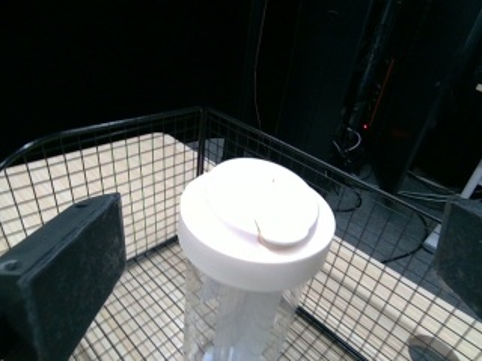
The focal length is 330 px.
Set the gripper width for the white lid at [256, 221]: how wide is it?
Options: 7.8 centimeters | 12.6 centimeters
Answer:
7.8 centimeters
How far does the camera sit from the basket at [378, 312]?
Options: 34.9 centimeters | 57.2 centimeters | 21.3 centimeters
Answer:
34.9 centimeters
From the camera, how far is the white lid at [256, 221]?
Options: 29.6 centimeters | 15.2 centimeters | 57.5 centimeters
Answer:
15.2 centimeters
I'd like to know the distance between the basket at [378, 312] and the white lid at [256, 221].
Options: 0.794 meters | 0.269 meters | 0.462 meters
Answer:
0.269 meters
